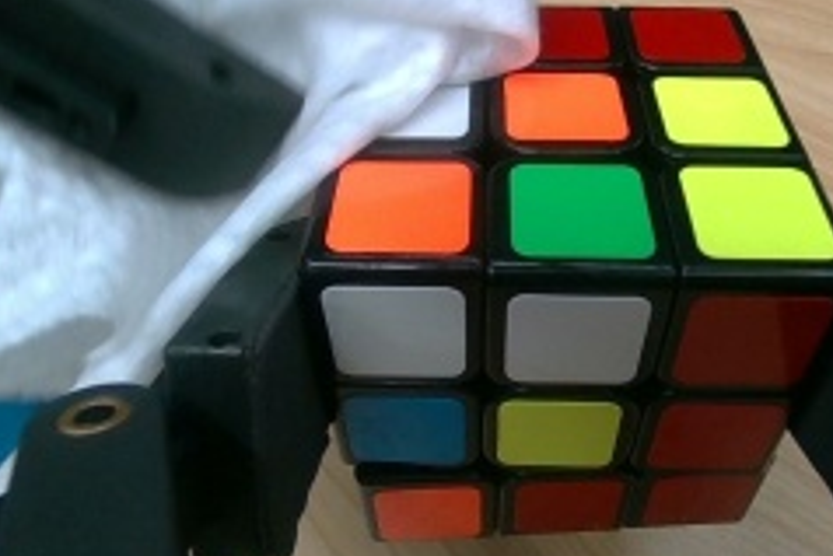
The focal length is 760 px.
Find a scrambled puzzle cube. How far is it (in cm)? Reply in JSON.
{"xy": [579, 264], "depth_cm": 7.0}
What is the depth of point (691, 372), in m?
0.08
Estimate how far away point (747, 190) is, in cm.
7.7
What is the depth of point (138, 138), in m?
0.09
